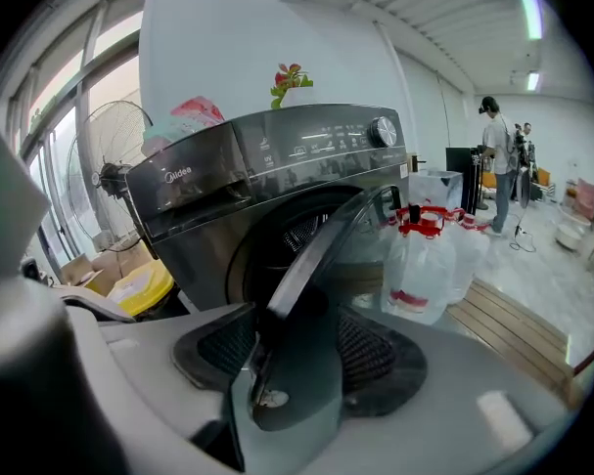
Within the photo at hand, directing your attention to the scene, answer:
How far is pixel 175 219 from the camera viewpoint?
7.70 inches

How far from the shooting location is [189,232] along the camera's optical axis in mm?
207

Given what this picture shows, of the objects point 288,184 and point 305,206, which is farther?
point 305,206

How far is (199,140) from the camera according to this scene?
0.540 ft

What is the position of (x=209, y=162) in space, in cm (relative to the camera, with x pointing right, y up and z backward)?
(-12.6, 10.8, -18.0)

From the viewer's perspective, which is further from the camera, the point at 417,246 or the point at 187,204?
the point at 417,246

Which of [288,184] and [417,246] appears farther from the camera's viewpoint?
[417,246]

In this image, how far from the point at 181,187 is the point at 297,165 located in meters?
0.181

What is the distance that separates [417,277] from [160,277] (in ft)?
2.956

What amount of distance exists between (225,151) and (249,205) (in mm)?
89

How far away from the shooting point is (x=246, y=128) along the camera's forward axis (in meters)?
0.177

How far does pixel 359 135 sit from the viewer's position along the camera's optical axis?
230 mm

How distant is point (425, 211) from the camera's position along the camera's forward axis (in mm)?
475

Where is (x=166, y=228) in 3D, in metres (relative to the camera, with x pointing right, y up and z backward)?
(-0.214, 0.014, -0.195)

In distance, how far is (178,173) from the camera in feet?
0.565

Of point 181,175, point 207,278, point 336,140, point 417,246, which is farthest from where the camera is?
point 417,246

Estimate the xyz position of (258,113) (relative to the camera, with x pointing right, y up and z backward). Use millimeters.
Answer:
(-56, 182, -174)

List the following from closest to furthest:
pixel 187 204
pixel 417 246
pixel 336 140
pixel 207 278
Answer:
pixel 187 204 → pixel 336 140 → pixel 207 278 → pixel 417 246

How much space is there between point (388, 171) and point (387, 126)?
3.79 inches

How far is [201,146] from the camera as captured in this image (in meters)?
0.168

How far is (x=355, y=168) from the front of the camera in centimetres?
24.9

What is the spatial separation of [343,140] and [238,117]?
17.6 centimetres

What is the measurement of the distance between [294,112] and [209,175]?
16.0 cm
